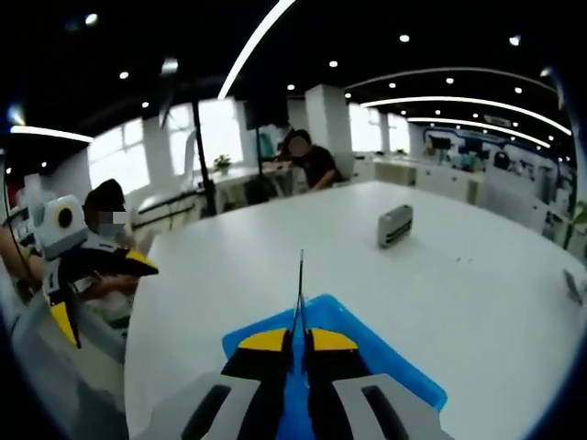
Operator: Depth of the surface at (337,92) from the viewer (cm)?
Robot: Somewhere near 311.4 centimeters.
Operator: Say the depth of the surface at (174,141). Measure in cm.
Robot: Maybe 310.6 centimeters.
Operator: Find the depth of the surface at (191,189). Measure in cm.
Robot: The surface at (191,189) sits about 67.0 centimeters away.
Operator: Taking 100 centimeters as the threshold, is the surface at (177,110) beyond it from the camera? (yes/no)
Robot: Yes.
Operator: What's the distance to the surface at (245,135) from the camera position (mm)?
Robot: 3769 millimeters from the camera.
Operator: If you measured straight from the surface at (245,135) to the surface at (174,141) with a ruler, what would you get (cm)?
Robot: The distance is about 155.3 centimeters.
